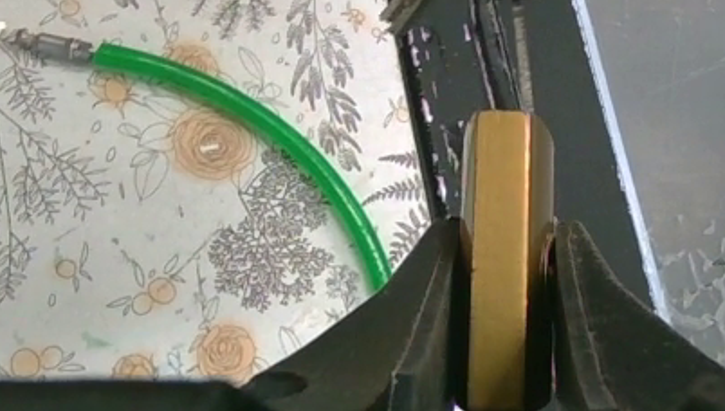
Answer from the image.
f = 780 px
Can you tell if the spot at pixel [285, 408] is closer to the camera than the spot at pixel [543, 96]?
Answer: yes
I want to know how far the spot at pixel [404, 285] is from the camera. I need it in cm.
Answer: Somewhere near 11 cm.
What is the distance between the camera and the spot at pixel [545, 91]? I need it in cm.
Answer: I'd say 47 cm.
Where along the depth axis is the spot at pixel [626, 119], counting from the camera? I need it in cm.
Answer: Close to 48 cm.
Depth of the spot at pixel [350, 246] from the viewer? I need it in cm.
Answer: That's 42 cm.
